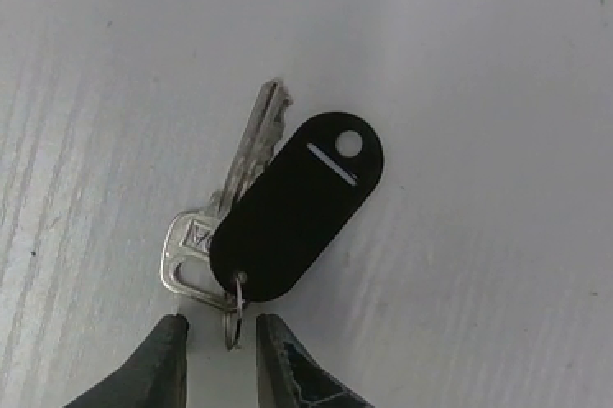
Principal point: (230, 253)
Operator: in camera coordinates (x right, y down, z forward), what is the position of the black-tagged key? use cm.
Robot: [2.1, -1.7, 14.4]
